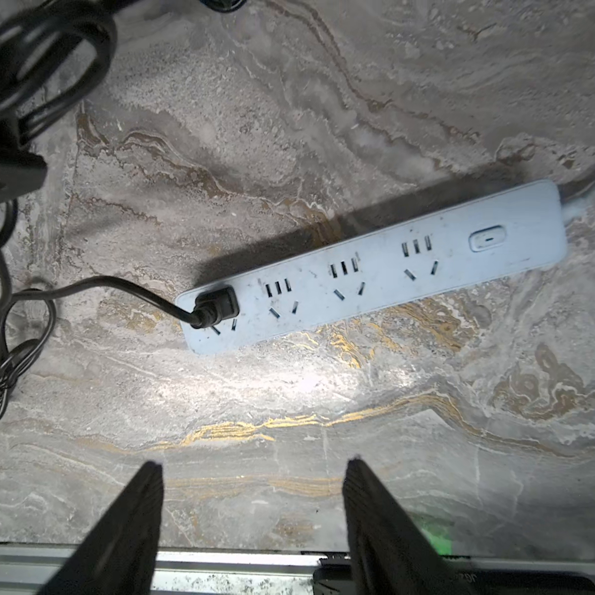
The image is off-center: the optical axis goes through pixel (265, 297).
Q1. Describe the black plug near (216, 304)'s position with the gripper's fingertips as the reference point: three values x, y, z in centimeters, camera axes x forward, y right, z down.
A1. (11.2, -2.5, -4.3)

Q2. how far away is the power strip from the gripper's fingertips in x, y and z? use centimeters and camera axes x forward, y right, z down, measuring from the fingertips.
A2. (8.9, 13.3, -7.9)

